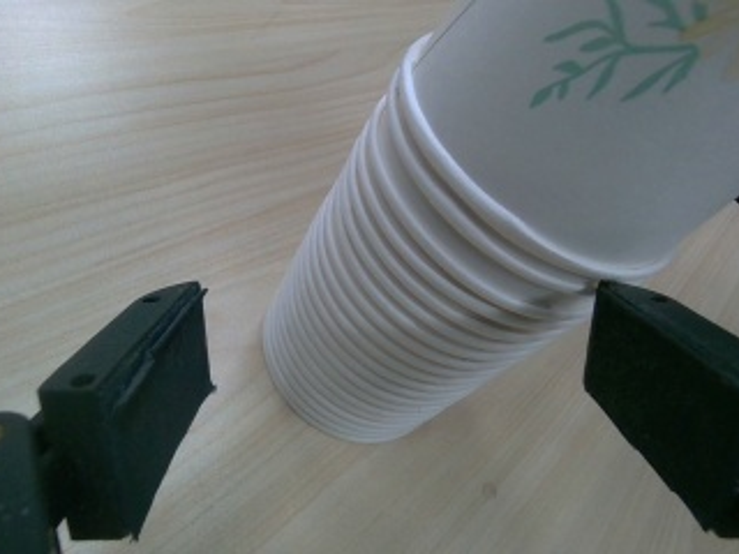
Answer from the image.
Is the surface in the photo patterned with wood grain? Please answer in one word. Yes
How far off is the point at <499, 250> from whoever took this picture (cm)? 9.9 centimeters
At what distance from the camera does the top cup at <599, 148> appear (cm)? 8.5 centimeters
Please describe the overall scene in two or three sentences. A tall stack of nested white cups stands upside down on a light wooden surface, with a green leafy design visible on the outermost cup. Two dark gripper fingers appear at the left and right of the view, on either side of the stack.
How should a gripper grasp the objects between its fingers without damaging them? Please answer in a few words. Gently, without squeezing too hard.
